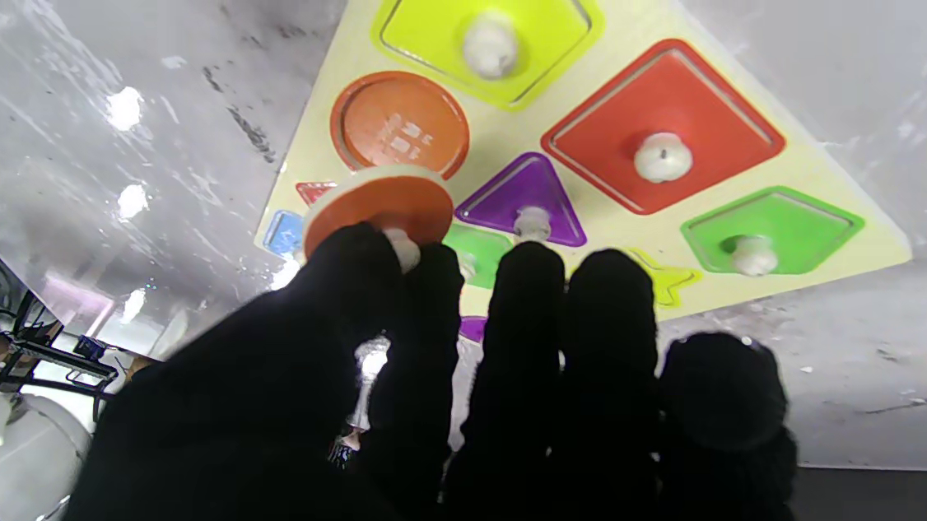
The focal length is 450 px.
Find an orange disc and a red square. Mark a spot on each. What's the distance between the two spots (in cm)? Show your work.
Orange disc: at (398, 118), depth ≈ 14.3 cm
Red square: at (668, 95), depth ≈ 11.5 cm
Gap in the image plane ≈ 7.3 cm
Depth gap = 14.3 - 11.5 = 2.8 cm
Distance = √(gap in the image plane² + depth gap²) = √(7.3² + 2.8²) = 7.8 cm
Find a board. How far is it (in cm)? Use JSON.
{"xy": [628, 134], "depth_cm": 12.7}
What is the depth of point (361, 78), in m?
0.132
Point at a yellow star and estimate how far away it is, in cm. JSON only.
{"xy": [672, 278], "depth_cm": 18.4}
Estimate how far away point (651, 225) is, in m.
0.159
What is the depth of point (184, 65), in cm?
15.0
